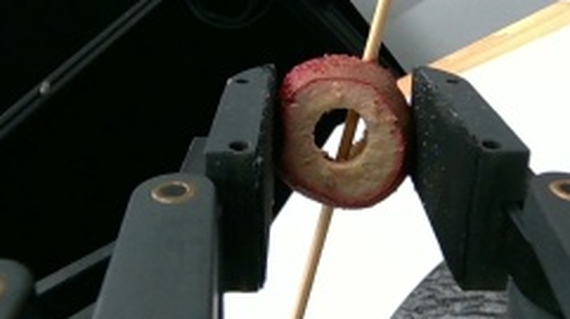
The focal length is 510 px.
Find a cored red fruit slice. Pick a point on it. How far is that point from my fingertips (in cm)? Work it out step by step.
Where the fingertips would meet: pixel (344, 123), depth ≈ 11.2 cm
Cored red fruit slice: pixel (334, 81), depth ≈ 10.8 cm
Forward = object depth − fingertip depth = 10.8 − 11.2 = -0.4 cm
Right of the fingertips ≈ -0.2 cm
Down from the fingertips ≈ -0.9 cm
Total distance = √(forward² + right² + down²) = √((-0.4)² + (-0.2)² + (-0.9)²) = 1.0 cm
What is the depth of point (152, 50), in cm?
146.4
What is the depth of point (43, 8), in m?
1.337
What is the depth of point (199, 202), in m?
0.070
